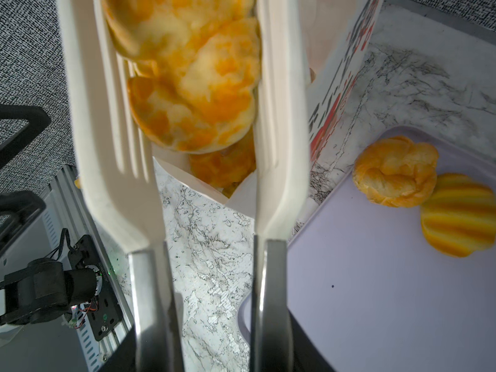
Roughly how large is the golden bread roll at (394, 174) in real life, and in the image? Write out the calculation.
Actual size ~ 8.4 cm
Endpoints: (391, 206), (398, 136)
Size in pixels = sqrt((398 - 391)**2 + (206 - 136)**2) = 70 px
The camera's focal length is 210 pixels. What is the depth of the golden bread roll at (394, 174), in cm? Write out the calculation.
Distance = focal length * actual size / size in pixels = 210 * 8.4 / 70 = 25.2 cm
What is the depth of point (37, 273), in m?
0.342
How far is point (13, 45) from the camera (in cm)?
37.9
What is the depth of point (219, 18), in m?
0.070
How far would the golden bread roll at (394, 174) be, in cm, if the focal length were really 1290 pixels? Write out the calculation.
Distance = focal length * actual size / size in pixels = 1290 * 8.4 / 70 = 154.8 cm
